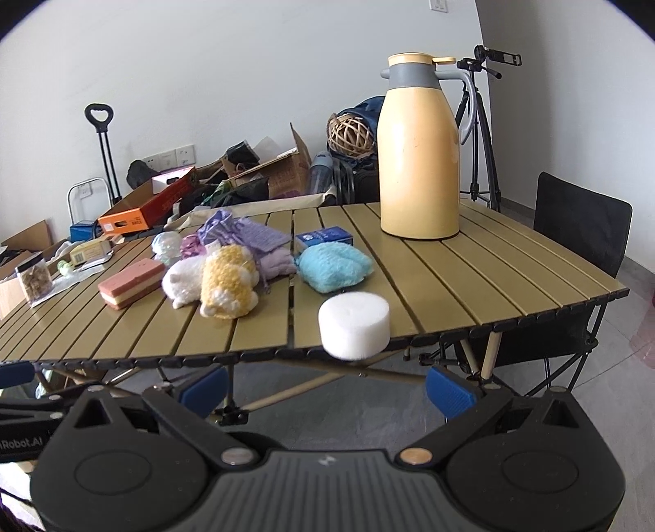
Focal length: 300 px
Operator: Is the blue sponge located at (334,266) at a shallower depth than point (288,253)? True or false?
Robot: True
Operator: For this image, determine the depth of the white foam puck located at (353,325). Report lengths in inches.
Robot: Approx. 9.3 in
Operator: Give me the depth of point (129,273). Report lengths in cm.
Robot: Approx. 39.3 cm
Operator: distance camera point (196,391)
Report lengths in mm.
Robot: Approx. 99 mm
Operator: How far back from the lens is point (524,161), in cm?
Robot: Approx. 177.0 cm
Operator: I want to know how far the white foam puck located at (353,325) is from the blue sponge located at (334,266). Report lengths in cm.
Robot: Approx. 11.8 cm
